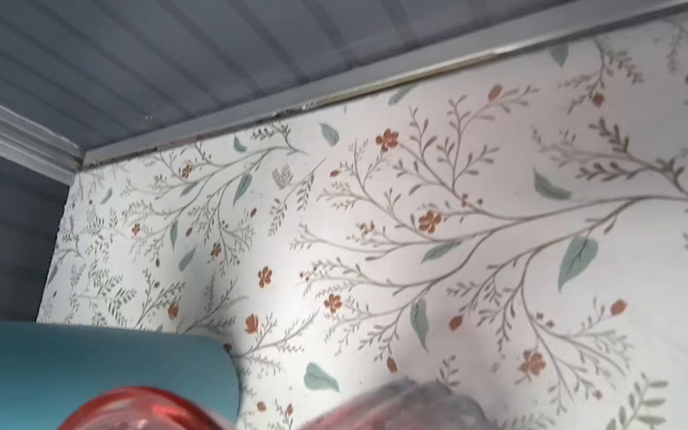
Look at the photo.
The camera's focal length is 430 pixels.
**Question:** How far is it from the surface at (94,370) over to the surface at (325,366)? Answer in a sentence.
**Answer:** In the real scene, the surface at (94,370) and the surface at (325,366) are separated by 15.5 cm, point to point.

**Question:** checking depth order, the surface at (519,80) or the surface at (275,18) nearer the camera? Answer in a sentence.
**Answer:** Of the surface at (519,80) and the surface at (275,18), nearest the camera position is the surface at (519,80).

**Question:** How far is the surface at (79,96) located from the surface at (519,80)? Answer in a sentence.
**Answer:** Taking depth into account, the surface at (79,96) and the surface at (519,80) are 48.8 cm apart.

